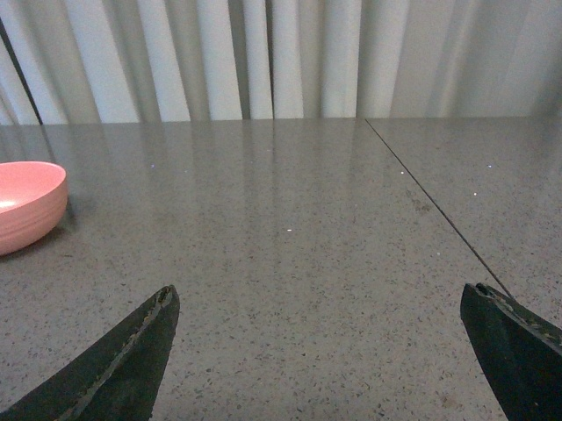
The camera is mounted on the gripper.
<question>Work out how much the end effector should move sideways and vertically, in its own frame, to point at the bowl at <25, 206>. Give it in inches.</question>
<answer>8.8 left, 2.7 down</answer>
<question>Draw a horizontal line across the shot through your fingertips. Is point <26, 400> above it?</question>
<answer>no</answer>
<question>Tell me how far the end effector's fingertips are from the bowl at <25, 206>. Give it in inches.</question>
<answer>11.6</answer>
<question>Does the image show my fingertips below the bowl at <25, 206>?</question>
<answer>yes</answer>
